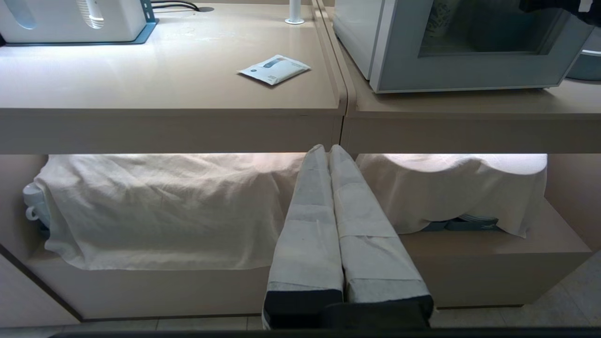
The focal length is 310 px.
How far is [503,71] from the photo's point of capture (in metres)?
0.565

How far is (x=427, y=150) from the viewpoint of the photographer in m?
0.614

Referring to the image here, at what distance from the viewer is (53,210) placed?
2.709ft

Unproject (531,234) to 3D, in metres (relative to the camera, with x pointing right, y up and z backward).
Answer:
(0.740, -0.192, -0.970)

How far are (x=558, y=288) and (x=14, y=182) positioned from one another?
1.936m

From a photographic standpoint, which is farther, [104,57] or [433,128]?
[104,57]

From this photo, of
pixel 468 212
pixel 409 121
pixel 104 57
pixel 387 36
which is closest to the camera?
pixel 387 36

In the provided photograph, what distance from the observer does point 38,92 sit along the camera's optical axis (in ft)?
1.790

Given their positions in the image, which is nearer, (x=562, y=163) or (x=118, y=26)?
(x=118, y=26)

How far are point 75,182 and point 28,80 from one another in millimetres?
331

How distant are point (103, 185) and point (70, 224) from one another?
5.92 inches

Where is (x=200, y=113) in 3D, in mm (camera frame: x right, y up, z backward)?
(-171, 104, -527)

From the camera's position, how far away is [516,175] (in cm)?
81.1

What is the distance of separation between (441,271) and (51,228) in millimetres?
1158

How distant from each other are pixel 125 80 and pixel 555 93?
85.4 centimetres

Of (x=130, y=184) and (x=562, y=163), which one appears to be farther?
(x=562, y=163)

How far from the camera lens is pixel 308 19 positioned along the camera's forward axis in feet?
3.029

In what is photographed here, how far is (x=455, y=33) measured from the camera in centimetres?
66.6

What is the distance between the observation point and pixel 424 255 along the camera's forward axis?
2.985 feet

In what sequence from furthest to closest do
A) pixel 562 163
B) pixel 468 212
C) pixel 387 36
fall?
pixel 562 163 > pixel 468 212 > pixel 387 36

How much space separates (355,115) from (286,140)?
0.136 meters

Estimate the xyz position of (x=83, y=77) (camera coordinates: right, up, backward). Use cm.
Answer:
(-42.2, 18.8, -59.5)

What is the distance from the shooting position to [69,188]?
2.683 feet
